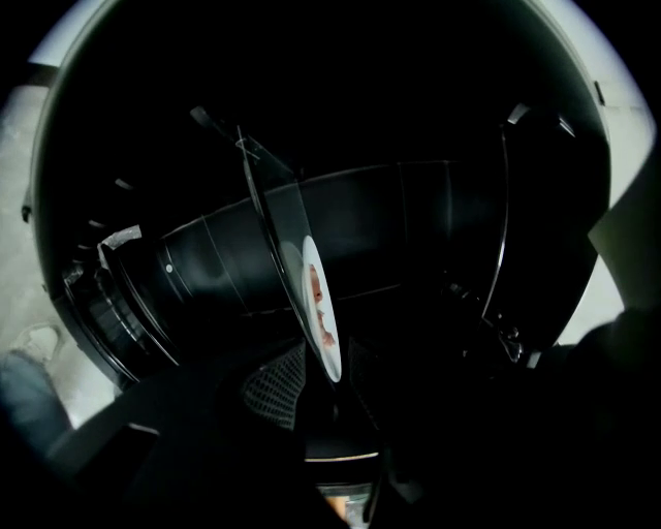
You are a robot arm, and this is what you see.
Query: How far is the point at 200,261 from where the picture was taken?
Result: 13.1 inches
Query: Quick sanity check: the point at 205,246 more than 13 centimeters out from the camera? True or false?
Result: True
